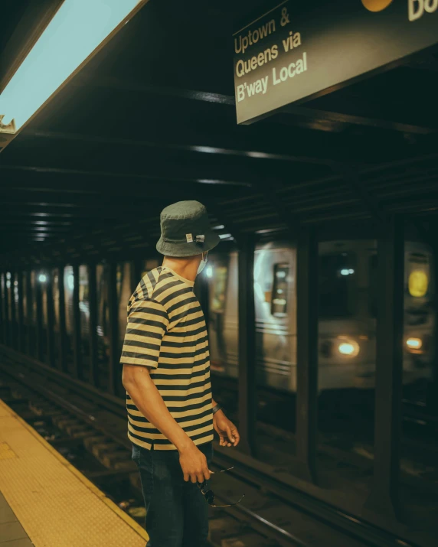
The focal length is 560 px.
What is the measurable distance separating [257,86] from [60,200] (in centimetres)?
522

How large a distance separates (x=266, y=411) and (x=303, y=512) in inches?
159

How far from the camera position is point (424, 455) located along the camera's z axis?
7.14 m

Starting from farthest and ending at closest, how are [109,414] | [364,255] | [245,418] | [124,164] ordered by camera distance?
[109,414] > [364,255] > [245,418] > [124,164]

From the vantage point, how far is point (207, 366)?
2459 millimetres

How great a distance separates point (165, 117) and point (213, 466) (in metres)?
4.52

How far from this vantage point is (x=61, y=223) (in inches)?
383

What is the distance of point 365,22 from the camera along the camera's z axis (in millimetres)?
2029

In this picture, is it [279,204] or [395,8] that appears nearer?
[395,8]

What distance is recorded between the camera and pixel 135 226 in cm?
854

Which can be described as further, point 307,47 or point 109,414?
point 109,414

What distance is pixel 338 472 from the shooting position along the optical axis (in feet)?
21.5

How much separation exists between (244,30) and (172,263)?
1149 mm

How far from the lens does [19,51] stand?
3.43 metres

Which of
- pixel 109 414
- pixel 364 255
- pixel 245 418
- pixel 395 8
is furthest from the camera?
pixel 109 414

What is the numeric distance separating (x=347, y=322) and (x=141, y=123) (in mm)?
4995

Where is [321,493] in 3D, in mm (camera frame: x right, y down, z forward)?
(995, 2140, 5438)

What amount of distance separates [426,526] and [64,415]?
7.14 metres

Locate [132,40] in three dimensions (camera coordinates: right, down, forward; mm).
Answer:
(-461, -1236, 2965)

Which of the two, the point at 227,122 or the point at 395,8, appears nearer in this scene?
the point at 395,8

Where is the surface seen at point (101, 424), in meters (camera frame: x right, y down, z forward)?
(-1.90, 2.45, 9.03)

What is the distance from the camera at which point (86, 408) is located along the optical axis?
412 inches

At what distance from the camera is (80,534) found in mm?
3957
